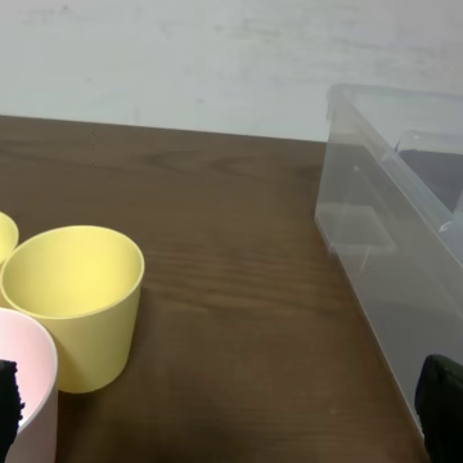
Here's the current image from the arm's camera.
Left or right: which way must the jaws travel to line up with the yellow cup @ x=73, y=270? Tell me briefly.
=> Confirmed: left.
What advance is still needed to bring the fingertips level with the yellow cup @ x=73, y=270? Tell me briefly.
=> The yellow cup @ x=73, y=270: 16.4 cm.
